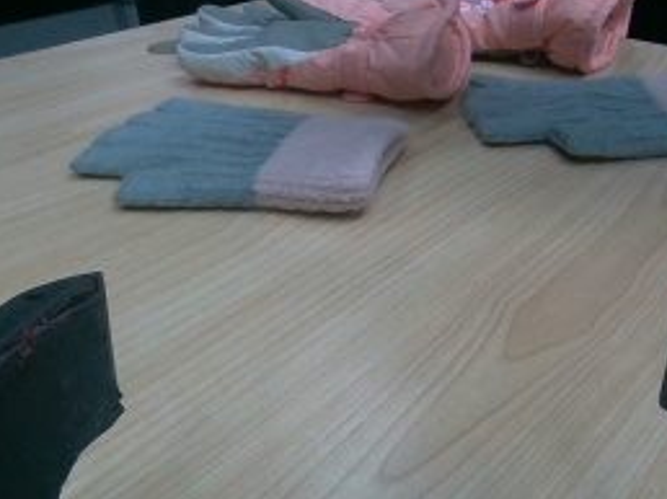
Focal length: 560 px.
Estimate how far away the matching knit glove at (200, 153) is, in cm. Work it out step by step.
True span ≈ 15.8 cm
Edge pixels: (84, 150), (394, 159)
Span in the image = √((394 - 84)² + (159 - 150)²) = 310 px
Depth = focal length · true span / span in the image = 560 · 15.8 / 310 = 28.5 cm
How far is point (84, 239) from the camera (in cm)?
23.7
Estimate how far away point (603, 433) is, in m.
0.153
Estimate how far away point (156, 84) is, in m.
0.391
